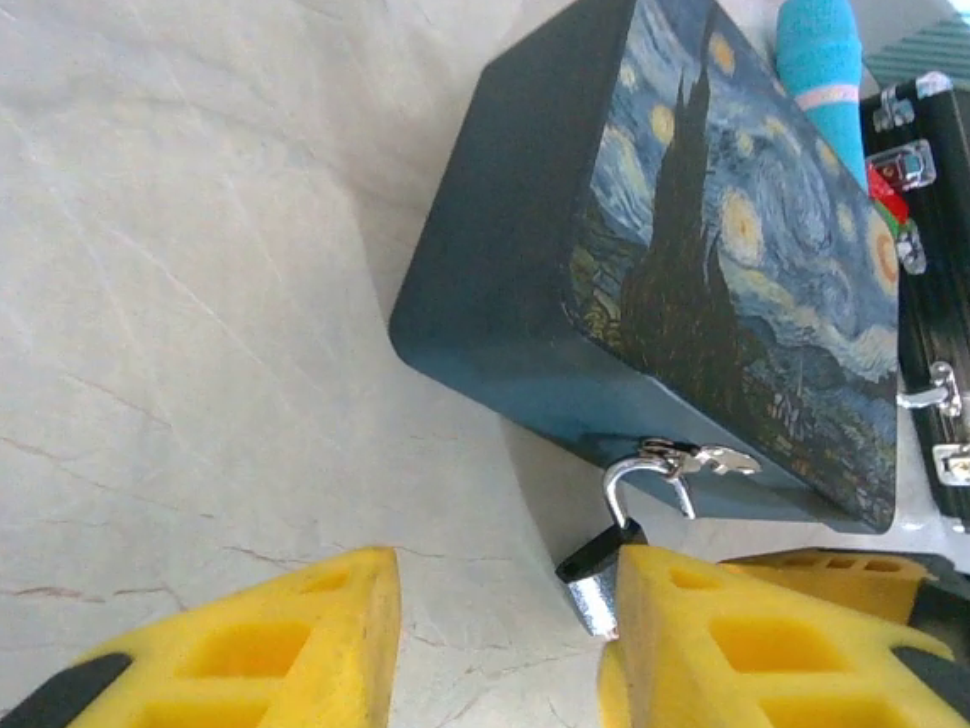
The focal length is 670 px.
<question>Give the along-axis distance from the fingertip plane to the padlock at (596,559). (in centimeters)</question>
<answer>Close to 9.5cm.</answer>
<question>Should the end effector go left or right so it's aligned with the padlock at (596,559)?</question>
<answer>right</answer>
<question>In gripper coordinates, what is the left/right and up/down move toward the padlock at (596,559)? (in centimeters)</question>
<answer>Shift 3.0cm right and 9.0cm down.</answer>
